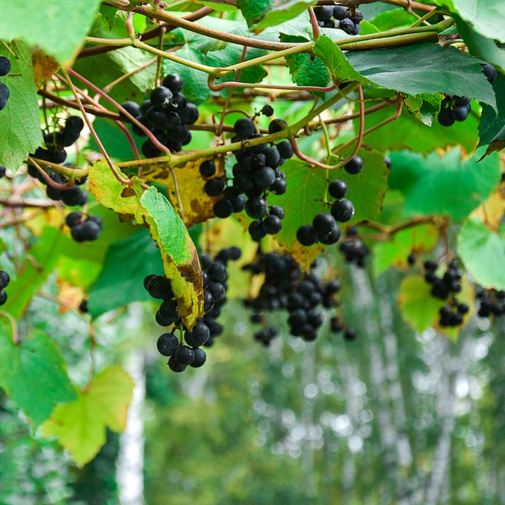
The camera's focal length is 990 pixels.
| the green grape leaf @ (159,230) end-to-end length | 11.7 cm. |
